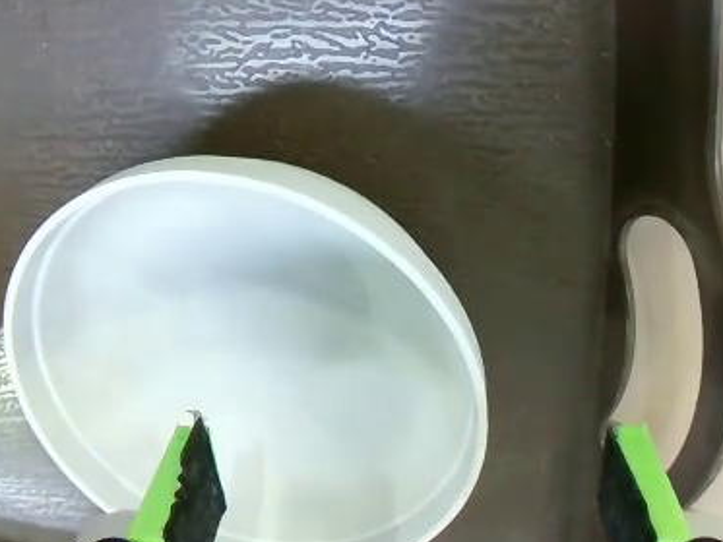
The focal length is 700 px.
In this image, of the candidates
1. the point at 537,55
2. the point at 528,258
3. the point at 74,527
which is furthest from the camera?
the point at 74,527

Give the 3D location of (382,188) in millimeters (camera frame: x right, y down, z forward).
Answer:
(5, -21, 179)

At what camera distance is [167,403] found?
193mm

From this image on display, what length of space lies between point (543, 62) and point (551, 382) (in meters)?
0.094

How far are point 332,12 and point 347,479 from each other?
12.2cm

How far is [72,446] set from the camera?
0.177m

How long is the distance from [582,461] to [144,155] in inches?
6.44

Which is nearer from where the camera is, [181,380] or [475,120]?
[475,120]

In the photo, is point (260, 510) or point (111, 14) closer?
point (111, 14)

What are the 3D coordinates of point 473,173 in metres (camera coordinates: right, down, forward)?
(0.028, -0.025, 0.174)

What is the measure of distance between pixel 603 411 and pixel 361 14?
134mm

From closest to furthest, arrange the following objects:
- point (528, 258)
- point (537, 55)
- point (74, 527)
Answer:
point (537, 55)
point (528, 258)
point (74, 527)

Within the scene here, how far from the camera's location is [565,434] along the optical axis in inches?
8.30

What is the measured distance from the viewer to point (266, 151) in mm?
179

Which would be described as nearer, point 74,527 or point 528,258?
point 528,258

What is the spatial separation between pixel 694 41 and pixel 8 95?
18.0cm

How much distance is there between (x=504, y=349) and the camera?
198 mm

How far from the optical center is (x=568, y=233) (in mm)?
178

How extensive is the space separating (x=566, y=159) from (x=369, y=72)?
0.054 m

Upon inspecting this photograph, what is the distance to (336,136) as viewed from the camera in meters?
0.174

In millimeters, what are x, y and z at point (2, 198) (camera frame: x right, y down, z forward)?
(-112, -22, 199)

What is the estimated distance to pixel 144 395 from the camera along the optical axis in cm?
18.9

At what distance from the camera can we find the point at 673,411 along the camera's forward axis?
0.665 feet
